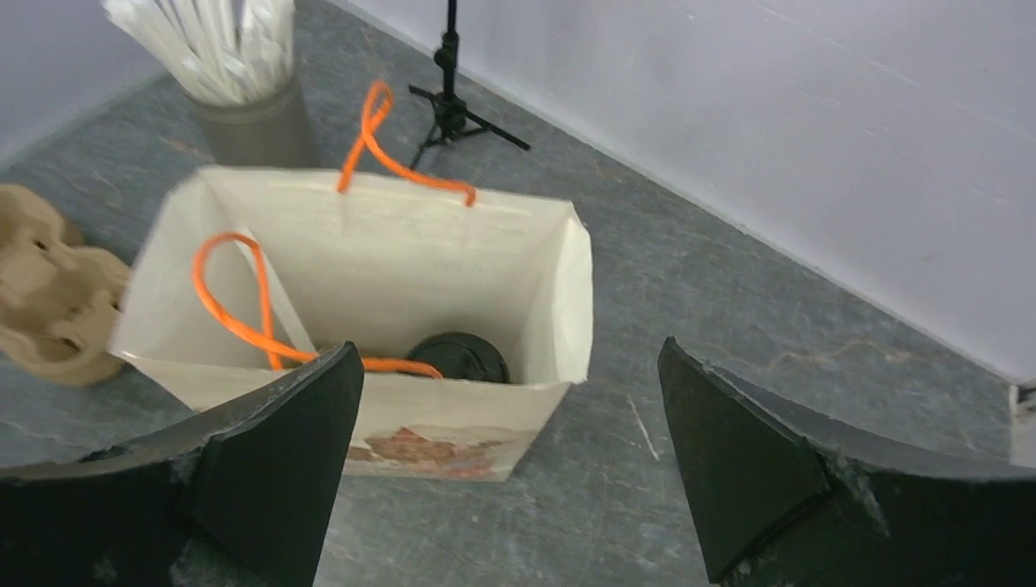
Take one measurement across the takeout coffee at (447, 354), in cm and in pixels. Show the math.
True size ≈ 7.7 cm
Edge pixels: (410, 351), (503, 360)
Size in pixels = √((503 - 410)² + (360 - 351)²) = 93 px
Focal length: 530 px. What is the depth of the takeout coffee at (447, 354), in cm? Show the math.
Depth = focal length · true size / size in pixels = 530 · 7.7 / 93 = 43.9 cm
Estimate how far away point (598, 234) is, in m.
0.648
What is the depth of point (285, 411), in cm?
10.0
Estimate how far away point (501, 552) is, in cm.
46.0
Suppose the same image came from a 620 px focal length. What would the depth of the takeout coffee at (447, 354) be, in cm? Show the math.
Depth = focal length · true size / size in pixels = 620 · 7.7 / 93 = 51.3 cm
